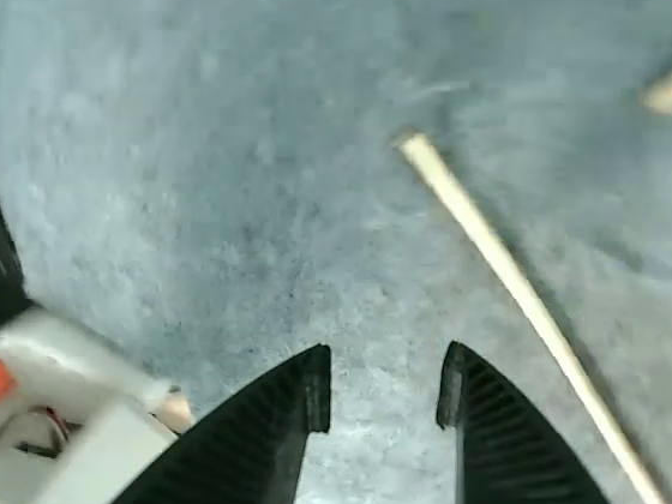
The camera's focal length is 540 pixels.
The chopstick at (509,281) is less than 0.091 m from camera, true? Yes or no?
no
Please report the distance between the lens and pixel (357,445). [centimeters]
I'd estimate 21.2 cm.
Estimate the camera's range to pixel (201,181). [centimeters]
Looks like 16.9 cm.
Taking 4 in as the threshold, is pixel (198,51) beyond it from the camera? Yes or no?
yes
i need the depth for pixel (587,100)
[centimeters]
13.3 cm, roughly.
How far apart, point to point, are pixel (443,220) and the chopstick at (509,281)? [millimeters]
Roughly 28 mm.
